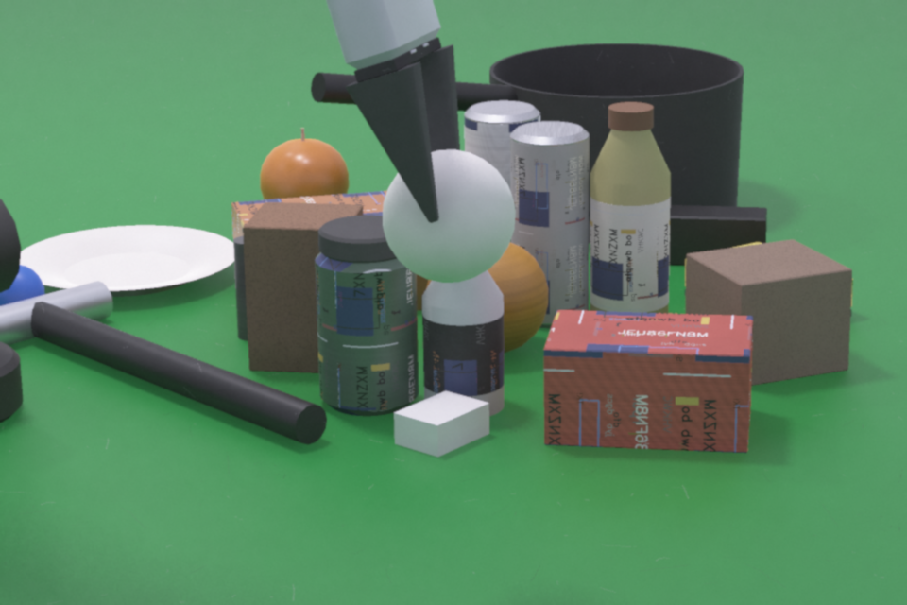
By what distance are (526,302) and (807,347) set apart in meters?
0.18

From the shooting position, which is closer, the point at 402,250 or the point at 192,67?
the point at 402,250

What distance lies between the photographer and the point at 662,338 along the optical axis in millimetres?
1376

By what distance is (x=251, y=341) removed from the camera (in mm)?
1508

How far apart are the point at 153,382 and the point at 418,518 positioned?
0.27 meters

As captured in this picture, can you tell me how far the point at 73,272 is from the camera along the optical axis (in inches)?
67.48

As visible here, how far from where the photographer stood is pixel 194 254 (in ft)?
5.71

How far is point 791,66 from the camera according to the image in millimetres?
2365

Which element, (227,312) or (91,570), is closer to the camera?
(91,570)

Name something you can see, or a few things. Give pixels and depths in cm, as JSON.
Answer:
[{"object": "bottle", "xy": [630, 216], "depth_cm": 154.8}, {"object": "plate", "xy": [129, 258], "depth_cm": 174.6}]

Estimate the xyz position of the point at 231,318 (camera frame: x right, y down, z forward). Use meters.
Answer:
(-0.155, 0.011, 1.620)

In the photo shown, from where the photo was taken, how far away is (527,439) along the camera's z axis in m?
1.39

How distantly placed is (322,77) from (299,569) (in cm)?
56.0

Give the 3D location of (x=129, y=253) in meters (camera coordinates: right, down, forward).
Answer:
(-0.245, -0.037, 1.758)

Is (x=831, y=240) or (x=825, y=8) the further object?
(x=825, y=8)

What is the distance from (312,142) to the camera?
183.0cm

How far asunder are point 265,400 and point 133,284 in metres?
0.32

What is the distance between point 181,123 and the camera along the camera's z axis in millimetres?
2172
